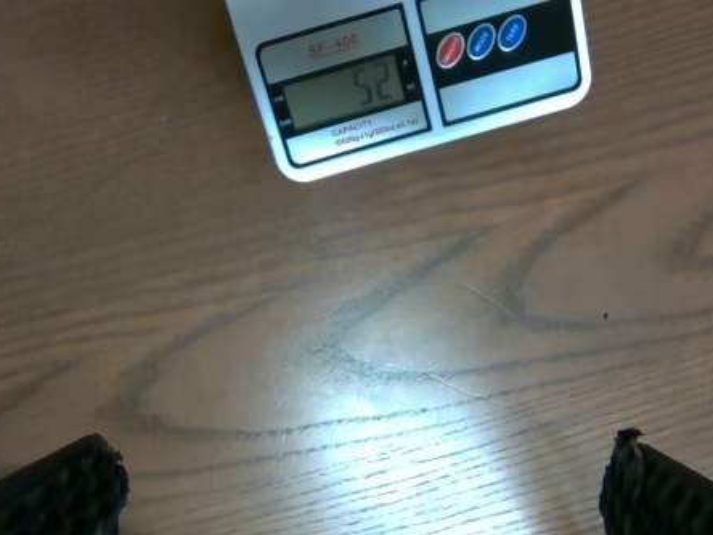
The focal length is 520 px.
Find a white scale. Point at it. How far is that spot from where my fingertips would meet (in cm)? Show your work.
Where the fingertips would meet: at (363, 475), depth ~ 9.5 cm
White scale: at (387, 79), depth ~ 23.4 cm
Forward = object depth - fingertip depth = 23.4 - 9.5 = 13.9 cm
Right of the fingertips ~ 1.0 cm
Down from the fingertips ~ -12.8 cm
Straight-line distance = sqrt(forward**2 + right**2 + down**2) = sqrt(13.9**2 + 1.0**2 + (-12.8)**2) = 18.9 cm
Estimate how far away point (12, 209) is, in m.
0.254
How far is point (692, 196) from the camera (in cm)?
26.6
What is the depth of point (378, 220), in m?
0.262
